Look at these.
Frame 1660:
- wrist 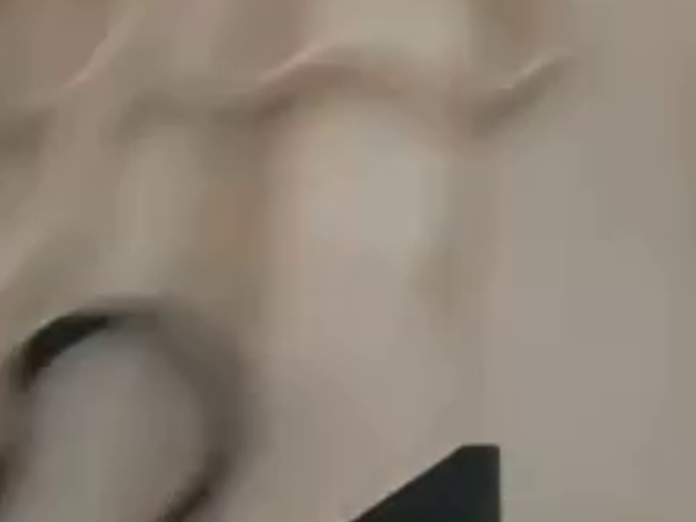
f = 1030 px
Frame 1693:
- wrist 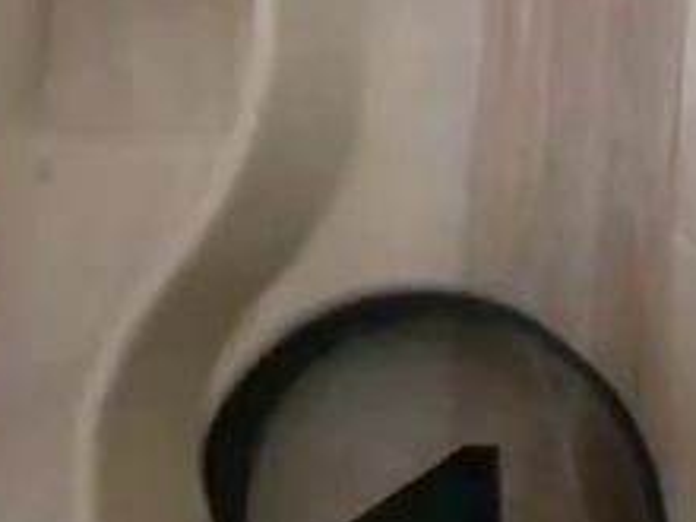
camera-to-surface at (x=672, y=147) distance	0.115 m
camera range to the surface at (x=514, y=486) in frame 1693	0.117 m
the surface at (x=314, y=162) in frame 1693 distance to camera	0.119 m
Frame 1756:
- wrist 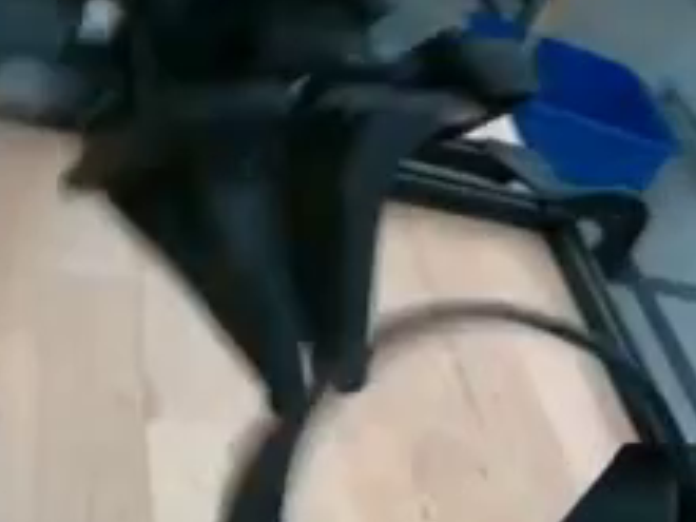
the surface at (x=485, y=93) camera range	0.307 m
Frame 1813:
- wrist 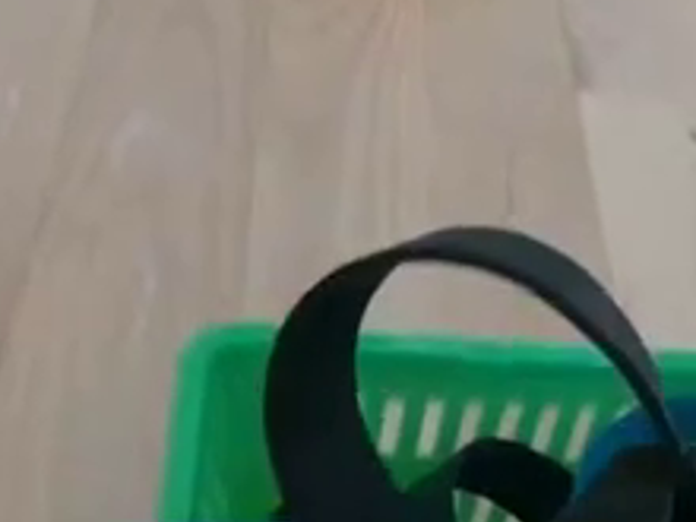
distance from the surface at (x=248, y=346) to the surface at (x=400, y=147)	0.130 m
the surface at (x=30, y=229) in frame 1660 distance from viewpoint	0.257 m
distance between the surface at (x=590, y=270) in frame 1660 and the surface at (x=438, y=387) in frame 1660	0.046 m
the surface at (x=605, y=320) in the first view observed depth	0.241 m
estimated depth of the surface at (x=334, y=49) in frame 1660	0.260 m
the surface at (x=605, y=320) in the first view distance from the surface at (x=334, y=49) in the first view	0.095 m
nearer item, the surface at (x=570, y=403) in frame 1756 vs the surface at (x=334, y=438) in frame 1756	The surface at (x=334, y=438) in frame 1756
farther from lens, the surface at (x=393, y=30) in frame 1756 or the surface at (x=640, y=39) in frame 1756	The surface at (x=640, y=39) in frame 1756
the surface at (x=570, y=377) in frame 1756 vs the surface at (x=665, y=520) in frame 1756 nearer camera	The surface at (x=665, y=520) in frame 1756
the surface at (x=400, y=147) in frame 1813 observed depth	0.288 m
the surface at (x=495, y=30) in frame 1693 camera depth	0.120 m
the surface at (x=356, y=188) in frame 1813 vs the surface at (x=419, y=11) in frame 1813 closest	The surface at (x=356, y=188) in frame 1813
